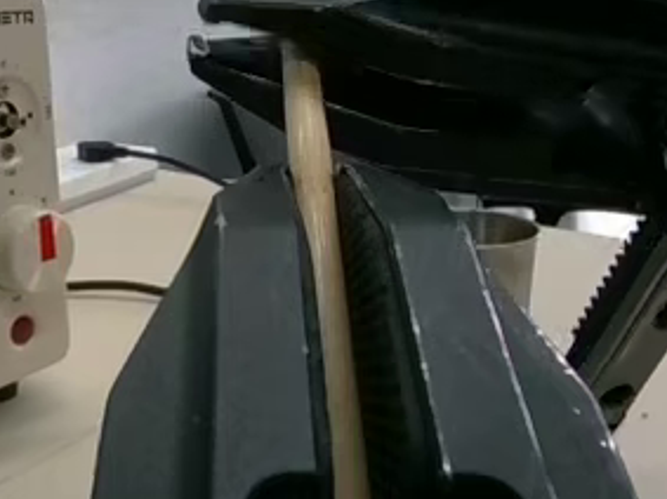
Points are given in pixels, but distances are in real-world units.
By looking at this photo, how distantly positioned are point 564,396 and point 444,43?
0.059 metres

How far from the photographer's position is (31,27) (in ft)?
1.212

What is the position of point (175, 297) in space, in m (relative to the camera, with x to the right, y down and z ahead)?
(-0.012, 0.004, 0.072)

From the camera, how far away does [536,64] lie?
4.84 inches

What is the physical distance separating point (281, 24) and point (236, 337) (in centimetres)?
5.6

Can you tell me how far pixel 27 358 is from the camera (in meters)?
0.420

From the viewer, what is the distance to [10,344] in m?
0.410

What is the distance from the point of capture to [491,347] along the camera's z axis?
6.8cm

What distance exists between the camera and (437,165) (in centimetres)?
12.7

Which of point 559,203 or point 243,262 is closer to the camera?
point 243,262

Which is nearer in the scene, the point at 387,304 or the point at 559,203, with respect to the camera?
the point at 387,304

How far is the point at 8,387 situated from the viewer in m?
0.435

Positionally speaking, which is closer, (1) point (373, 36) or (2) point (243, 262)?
(2) point (243, 262)

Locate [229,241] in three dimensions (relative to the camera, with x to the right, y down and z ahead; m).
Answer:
(-0.009, -0.001, 0.073)

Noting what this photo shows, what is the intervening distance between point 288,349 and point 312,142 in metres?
0.039

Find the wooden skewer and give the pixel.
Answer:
[331, 288]

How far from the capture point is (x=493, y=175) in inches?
5.21

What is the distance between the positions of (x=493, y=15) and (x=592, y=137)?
28mm
